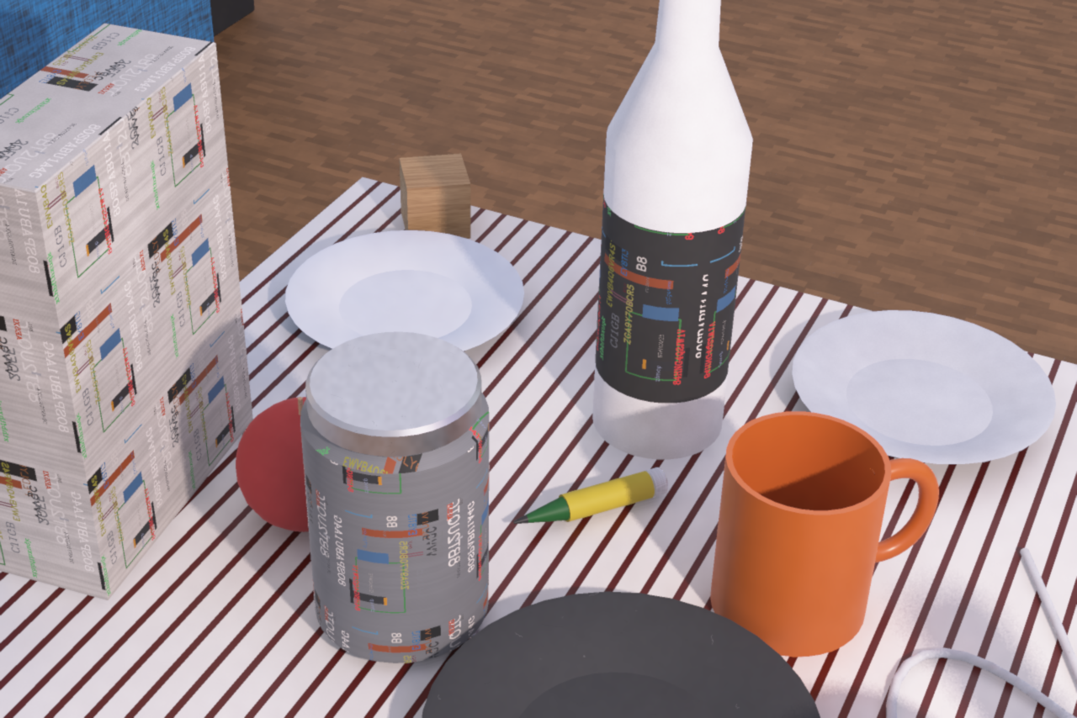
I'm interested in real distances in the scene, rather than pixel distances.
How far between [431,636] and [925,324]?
40.7 centimetres

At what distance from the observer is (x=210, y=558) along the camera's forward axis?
86.7 centimetres

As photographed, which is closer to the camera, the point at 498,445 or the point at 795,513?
the point at 795,513

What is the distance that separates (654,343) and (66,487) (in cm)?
31.4

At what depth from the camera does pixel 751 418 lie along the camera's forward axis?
976mm

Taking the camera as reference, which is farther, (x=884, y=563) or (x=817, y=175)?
(x=817, y=175)

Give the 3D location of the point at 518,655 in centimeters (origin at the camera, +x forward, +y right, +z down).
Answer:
(79.8, -1.0, 14.3)

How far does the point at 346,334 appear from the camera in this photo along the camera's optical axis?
1.020 m

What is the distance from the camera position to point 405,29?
10.415 feet

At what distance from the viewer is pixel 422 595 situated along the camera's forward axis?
778mm

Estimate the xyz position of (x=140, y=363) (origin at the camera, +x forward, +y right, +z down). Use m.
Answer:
(0.821, -0.197, 0.002)

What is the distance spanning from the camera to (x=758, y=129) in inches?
112.85

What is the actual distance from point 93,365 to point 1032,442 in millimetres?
513

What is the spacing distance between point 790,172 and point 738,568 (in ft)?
6.587

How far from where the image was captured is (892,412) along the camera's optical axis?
3.204ft

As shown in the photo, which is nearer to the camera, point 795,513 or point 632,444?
point 795,513

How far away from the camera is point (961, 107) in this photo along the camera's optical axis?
2.953 m
